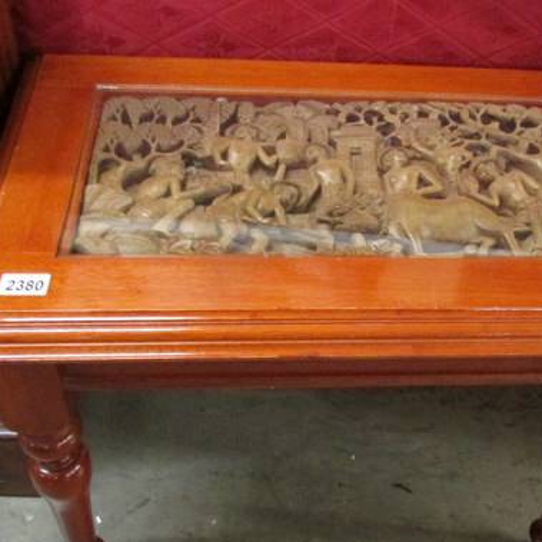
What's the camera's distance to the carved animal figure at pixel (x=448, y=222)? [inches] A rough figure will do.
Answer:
Estimated at 40 inches.
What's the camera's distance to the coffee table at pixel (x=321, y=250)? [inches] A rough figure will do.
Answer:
Estimated at 38 inches.
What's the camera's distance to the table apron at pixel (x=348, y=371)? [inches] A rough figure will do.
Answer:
Estimated at 38 inches.
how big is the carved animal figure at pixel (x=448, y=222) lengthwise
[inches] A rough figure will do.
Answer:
5 inches.
